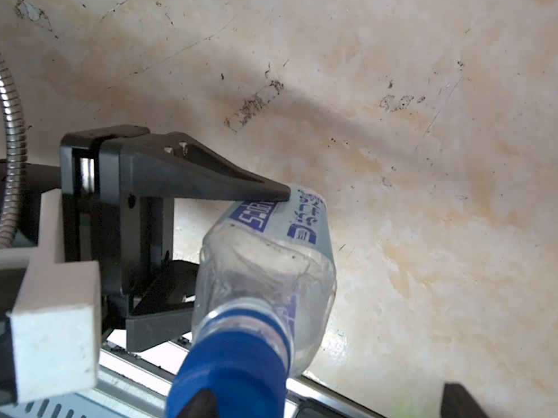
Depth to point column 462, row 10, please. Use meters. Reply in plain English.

The distance from the camera to point column 462, row 10 is 0.308 m.

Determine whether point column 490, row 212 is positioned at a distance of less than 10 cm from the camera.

no

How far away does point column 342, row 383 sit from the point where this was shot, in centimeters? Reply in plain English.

From the viewpoint of this photo, point column 342, row 383 is 33.9 cm away.

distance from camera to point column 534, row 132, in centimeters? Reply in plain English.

The camera is separated from point column 534, row 132 by 31.0 cm.

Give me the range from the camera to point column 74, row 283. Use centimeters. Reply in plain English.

Point column 74, row 283 is at a depth of 13.3 cm.

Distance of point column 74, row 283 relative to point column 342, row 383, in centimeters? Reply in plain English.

As the crow flies, point column 342, row 383 to point column 74, row 283 is 27.0 cm.

